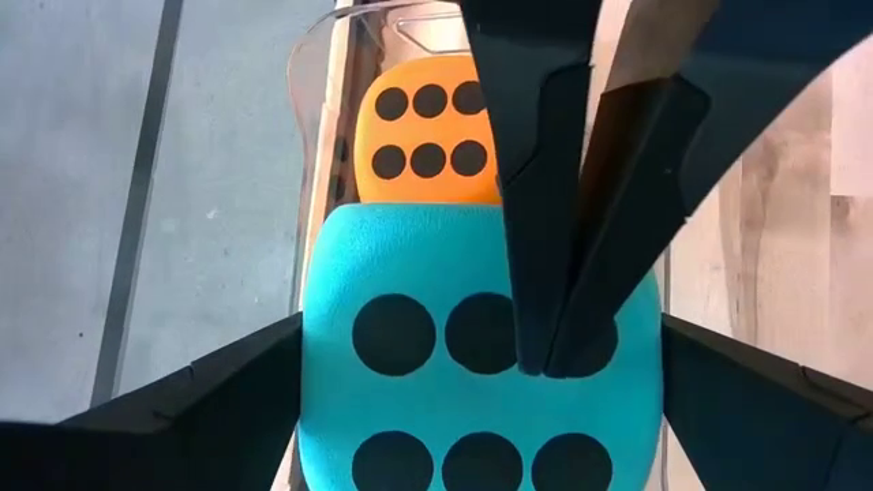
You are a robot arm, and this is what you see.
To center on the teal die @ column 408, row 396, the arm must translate left.
